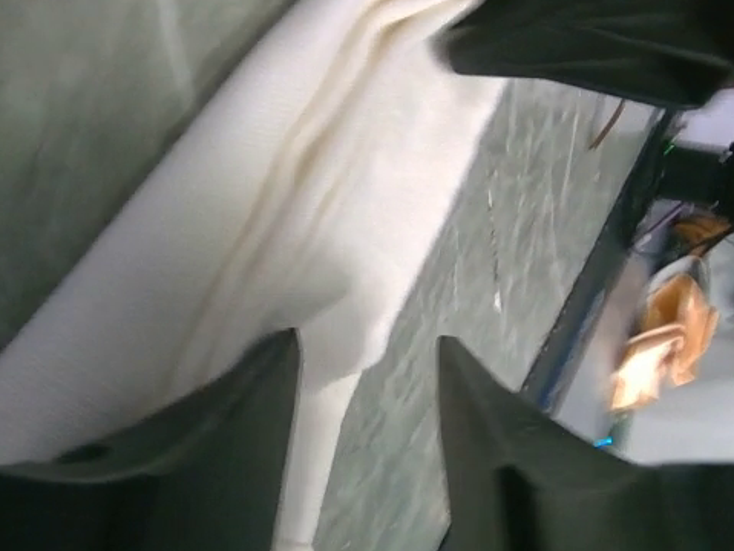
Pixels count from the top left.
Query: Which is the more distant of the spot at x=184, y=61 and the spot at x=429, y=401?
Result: spot at x=429, y=401
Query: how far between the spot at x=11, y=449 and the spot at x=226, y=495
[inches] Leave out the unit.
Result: 1.6
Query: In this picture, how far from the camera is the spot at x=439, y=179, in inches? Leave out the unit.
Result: 7.6
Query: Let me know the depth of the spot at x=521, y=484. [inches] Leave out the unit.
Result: 2.5
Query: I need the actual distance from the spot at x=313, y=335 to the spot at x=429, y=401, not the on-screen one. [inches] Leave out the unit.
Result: 5.3
